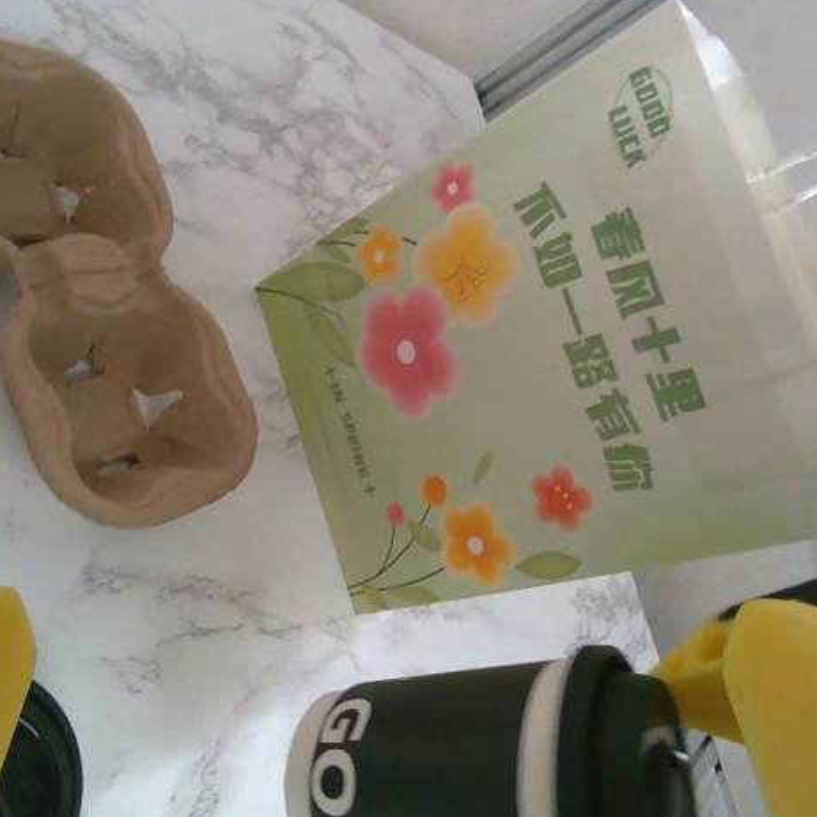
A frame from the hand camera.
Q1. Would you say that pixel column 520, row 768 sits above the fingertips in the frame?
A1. no

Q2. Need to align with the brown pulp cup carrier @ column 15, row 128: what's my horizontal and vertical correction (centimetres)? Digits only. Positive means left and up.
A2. 16.8, 3.2

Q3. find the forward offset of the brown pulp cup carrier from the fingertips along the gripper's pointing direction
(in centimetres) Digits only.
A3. 26.3

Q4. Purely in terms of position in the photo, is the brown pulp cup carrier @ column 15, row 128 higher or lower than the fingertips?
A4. higher

